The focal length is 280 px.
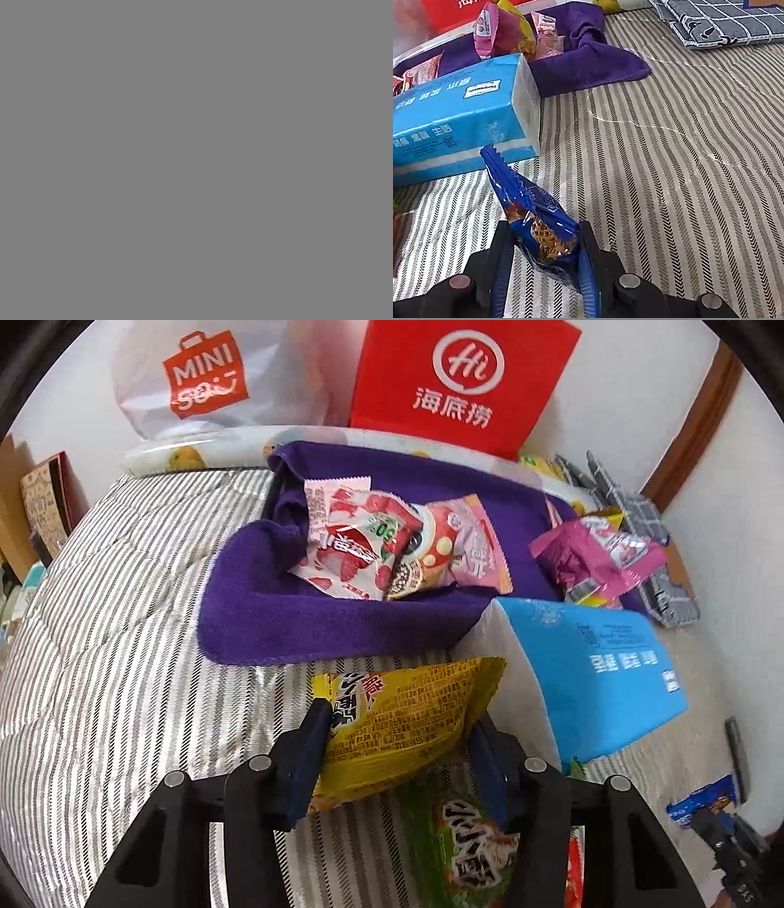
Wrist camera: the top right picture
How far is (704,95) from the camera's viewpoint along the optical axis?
225mm

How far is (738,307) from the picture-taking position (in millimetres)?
110

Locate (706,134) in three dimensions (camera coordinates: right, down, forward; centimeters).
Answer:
(9.0, -1.8, 19.5)

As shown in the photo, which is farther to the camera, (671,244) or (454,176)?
(454,176)

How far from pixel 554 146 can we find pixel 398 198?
0.149 meters

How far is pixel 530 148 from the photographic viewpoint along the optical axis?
0.647 feet

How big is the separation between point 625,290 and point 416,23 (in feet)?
1.947

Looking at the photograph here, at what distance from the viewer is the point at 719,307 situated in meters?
0.068

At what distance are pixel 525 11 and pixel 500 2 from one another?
0.166 meters

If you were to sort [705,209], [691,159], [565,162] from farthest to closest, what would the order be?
[565,162] > [691,159] > [705,209]

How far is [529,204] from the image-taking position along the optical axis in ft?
0.364

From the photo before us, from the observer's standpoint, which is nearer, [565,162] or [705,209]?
[705,209]

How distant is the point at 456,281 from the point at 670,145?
0.163 metres

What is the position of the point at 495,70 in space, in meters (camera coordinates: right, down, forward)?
(-0.070, -0.069, 0.197)

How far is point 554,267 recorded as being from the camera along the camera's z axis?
10.9cm

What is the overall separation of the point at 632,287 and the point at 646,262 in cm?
6.5

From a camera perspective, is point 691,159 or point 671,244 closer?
point 671,244

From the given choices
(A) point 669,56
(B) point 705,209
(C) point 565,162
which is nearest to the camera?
(B) point 705,209

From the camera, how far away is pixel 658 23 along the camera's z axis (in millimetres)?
357

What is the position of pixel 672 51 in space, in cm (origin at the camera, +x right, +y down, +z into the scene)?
(9.9, -12.0, 28.9)

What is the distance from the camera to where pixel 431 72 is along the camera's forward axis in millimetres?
284

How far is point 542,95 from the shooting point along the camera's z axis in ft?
0.864

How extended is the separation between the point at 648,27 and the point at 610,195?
0.284 meters
